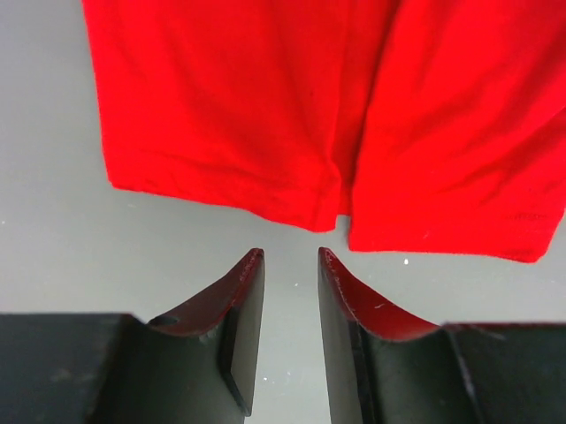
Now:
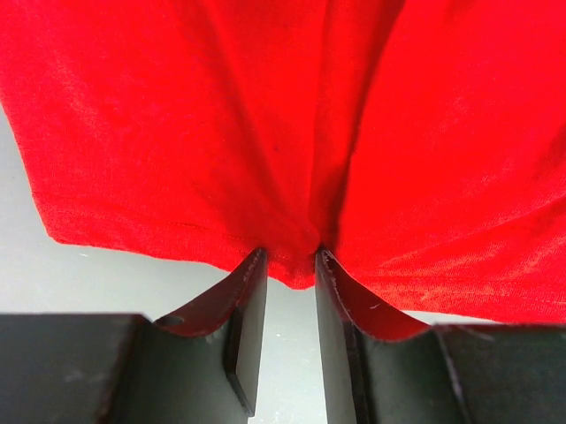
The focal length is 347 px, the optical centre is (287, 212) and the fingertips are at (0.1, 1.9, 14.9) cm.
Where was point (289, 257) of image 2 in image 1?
[313, 200]
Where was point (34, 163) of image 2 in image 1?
[107, 113]
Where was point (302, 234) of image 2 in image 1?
[326, 176]
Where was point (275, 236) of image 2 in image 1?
[303, 179]
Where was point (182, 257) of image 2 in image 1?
[222, 202]
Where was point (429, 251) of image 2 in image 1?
[430, 190]
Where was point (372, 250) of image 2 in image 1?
[384, 190]
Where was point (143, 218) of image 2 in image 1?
[191, 164]
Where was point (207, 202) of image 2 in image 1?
[246, 148]
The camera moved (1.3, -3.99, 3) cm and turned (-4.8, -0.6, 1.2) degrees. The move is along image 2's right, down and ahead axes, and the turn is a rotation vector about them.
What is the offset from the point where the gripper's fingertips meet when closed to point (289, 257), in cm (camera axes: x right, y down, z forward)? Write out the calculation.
Match in image 1: (313, 200)
Lens distortion: small
Without the rotation = (313, 200) rotated by (4.8, 0.6, -1.2) degrees = (316, 170)
Parallax in y = 170 - 257 = -87 px
Pixels from centre = 170 - 212 = -42 px
Depth = (focal length * move down - pixels from centre * move ahead) / parallax = (347 * (-3.99) - (-42) * 3) / (-87) = (-1384.53 - (-126)) / (-87) = -1258.53 / (-87) = 14.5 cm
Right of the camera = (x - centre x) * depth / focal length = (289 - 287) * 14.5 / 347 = 0.1 cm
Down from the camera = (y - centre y) * depth / focal length = (257 - 212) * 14.5 / 347 = 1.9 cm
Offset = (right, down, depth) - fingertips = (0.1, 1.9, 14.5) - (0.1, 1.9, 14.9) = (0.0, 0.0, -0.4) cm
Would closing now pinch that exact spot? yes
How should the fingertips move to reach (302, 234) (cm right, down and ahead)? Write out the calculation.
Match in image 1: (326, 176)
Lens distortion: small
Without the rotation = (326, 176) rotated by (4.8, 0.6, -1.2) degrees = (329, 145)
Parallax in y = 145 - 234 = -89 px
Pixels from centre = 145 - 212 = -67 px
Depth = (focal length * move down - pixels from centre * move ahead) / parallax = (347 * (-3.99) - (-67) * 3) / (-89) = (-1384.53 - (-201)) / (-89) = -1183.53 / (-89) = 13.3 cm
Right of the camera = (x - centre x) * depth / focal length = (302 - 287) * 13.3 / 347 = 0.6 cm
Down from the camera = (y - centre y) * depth / focal length = (234 - 212) * 13.3 / 347 = 0.8 cm
Offset = (right, down, depth) - fingertips = (0.6, 0.8, 13.3) - (0.1, 1.9, 14.9) = (0.5, -1.1, -1.6) cm
Would closing now pinch that exact spot? no
